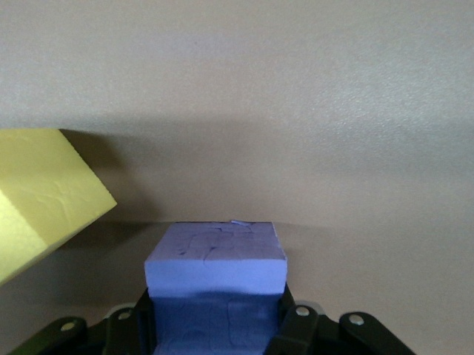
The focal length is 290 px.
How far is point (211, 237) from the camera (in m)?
0.150
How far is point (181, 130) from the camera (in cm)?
16.9
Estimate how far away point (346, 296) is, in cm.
18.4
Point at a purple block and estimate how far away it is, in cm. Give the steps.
Position in the image: (216, 275)
Opposite edges: (148, 288), (284, 288)
Apparent span = 284 − 148 = 136 px
Actual span ≈ 5.8 cm
Distance = focal length × actual span ÷ apparent span = 290 × 5.8 ÷ 136 = 12.4 cm
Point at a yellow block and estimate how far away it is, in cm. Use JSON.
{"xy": [53, 196], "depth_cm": 13.7}
